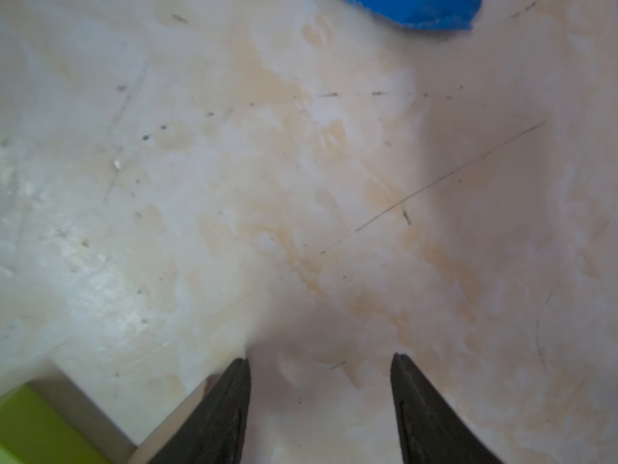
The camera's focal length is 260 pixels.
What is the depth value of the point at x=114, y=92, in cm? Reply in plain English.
It's roughly 7.3 cm from the lens.
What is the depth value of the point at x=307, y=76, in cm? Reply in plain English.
It's roughly 8.0 cm from the lens.
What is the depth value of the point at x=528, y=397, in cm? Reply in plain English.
It's roughly 14.1 cm from the lens.
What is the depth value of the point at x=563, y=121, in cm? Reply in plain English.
It's roughly 10.1 cm from the lens.
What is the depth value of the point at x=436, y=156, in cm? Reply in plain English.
It's roughly 9.5 cm from the lens.
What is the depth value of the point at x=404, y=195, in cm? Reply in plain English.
It's roughly 9.7 cm from the lens.
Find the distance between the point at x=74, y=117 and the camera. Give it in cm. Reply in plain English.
It's 7.3 cm away.
